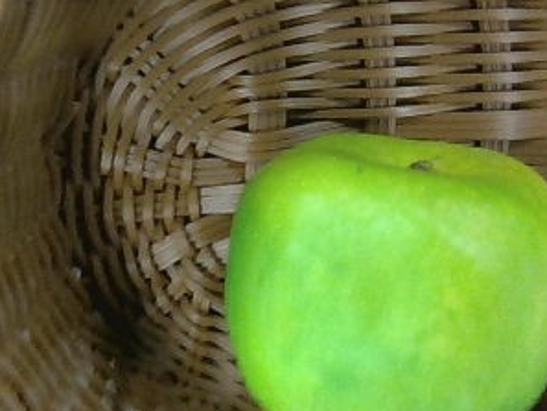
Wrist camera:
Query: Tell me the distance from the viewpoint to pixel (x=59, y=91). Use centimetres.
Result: It's roughly 22.2 centimetres from the lens.
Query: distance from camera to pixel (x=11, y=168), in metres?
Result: Depth: 0.210 metres.
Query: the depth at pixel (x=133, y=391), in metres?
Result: About 0.251 metres from the camera.
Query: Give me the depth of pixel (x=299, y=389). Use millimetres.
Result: Around 208 millimetres.
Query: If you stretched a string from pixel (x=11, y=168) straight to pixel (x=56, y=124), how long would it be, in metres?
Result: ~0.023 metres
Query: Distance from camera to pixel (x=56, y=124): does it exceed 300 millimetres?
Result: no
